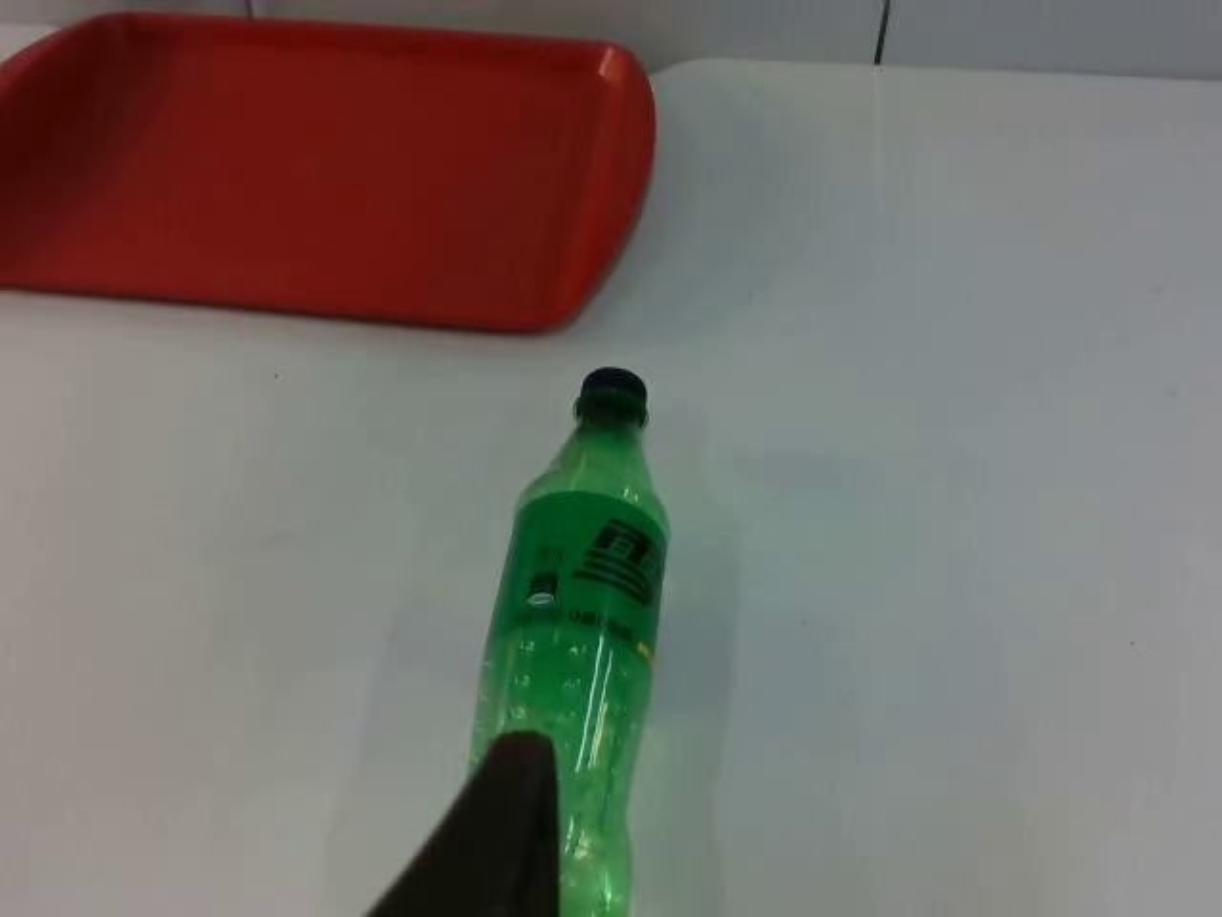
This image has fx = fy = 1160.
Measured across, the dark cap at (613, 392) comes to 2.7 centimetres.
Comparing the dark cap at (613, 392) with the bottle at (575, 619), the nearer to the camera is the bottle.
